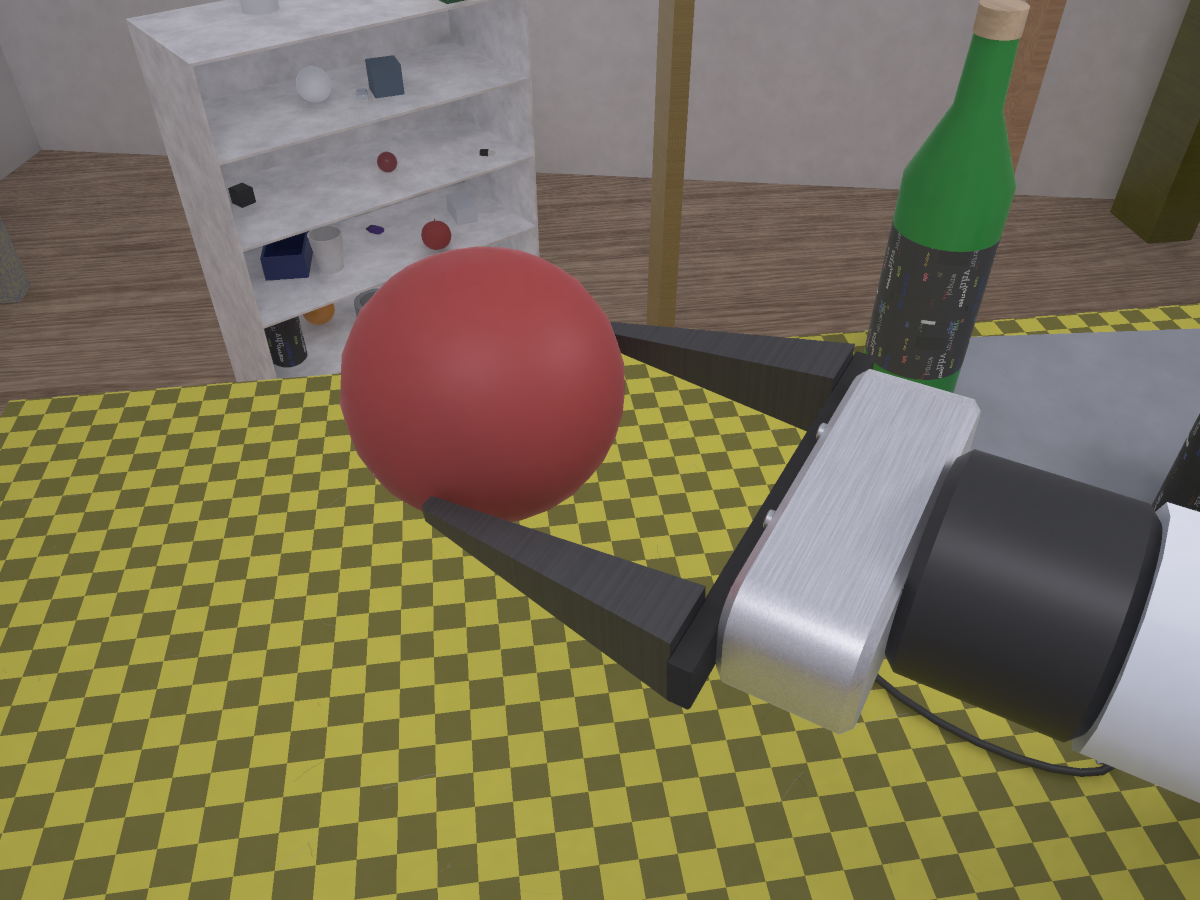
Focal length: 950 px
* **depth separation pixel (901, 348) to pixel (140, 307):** 186.3 cm
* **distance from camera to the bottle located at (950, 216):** 64.7 cm
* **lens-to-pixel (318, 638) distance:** 59.5 cm
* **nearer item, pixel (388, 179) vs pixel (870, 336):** pixel (870, 336)
